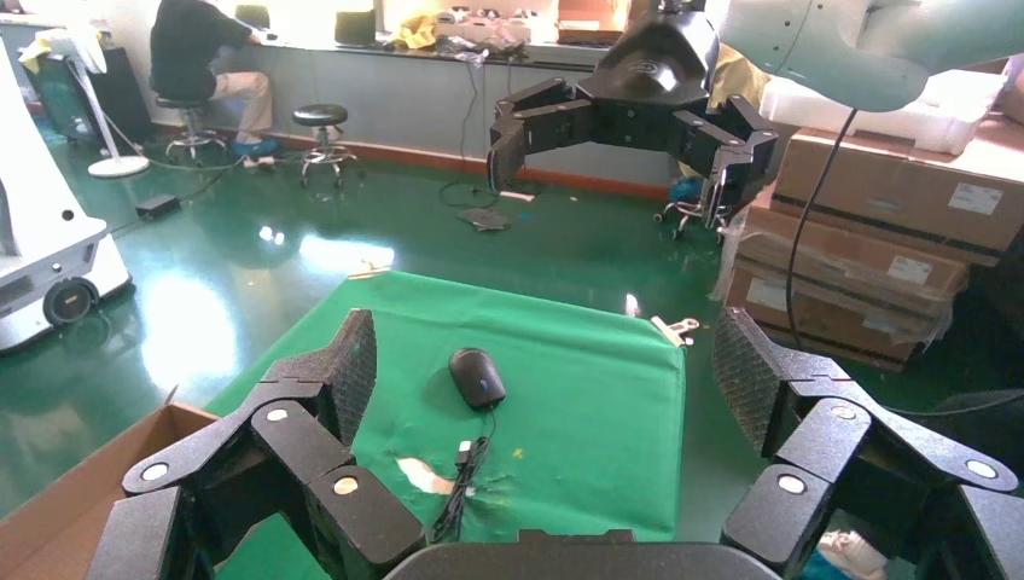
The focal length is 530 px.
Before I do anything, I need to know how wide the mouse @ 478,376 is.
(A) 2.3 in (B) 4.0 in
(A)

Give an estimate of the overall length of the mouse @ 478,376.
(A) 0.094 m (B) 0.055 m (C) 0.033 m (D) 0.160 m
(A)

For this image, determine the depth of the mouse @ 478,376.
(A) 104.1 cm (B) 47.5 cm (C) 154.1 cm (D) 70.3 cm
(D)

